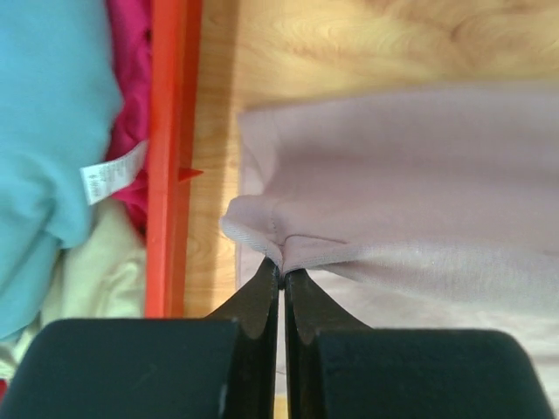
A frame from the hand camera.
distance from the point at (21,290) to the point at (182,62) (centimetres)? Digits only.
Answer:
16.7
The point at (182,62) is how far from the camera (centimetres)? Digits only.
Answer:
19.0
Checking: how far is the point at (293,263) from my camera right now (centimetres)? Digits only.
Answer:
12.5
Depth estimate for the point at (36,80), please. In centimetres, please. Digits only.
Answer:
16.0
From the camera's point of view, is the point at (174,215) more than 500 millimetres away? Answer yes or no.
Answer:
no
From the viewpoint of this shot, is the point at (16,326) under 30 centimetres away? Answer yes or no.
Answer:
yes
